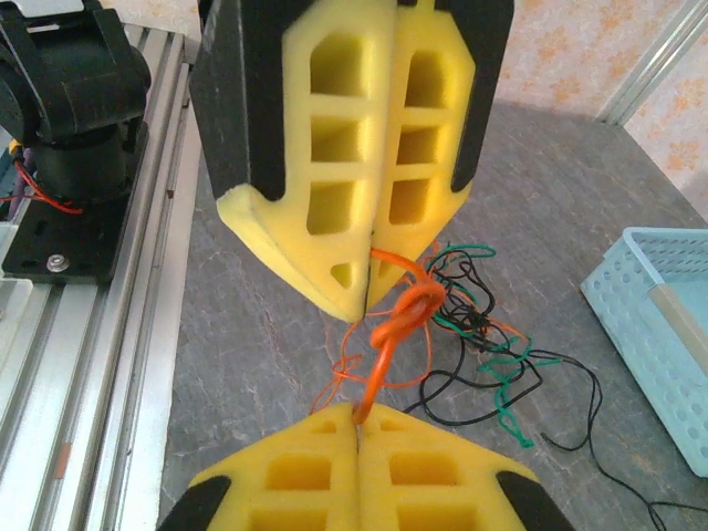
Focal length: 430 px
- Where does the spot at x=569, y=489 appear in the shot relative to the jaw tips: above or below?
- Below
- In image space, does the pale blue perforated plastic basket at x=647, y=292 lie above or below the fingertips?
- Above
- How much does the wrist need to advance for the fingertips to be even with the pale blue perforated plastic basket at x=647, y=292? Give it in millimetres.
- 252 millimetres
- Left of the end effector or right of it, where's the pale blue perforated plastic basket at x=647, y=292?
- Right
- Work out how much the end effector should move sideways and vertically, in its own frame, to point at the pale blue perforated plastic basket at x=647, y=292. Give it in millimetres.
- Right 248 millimetres / down 113 millimetres
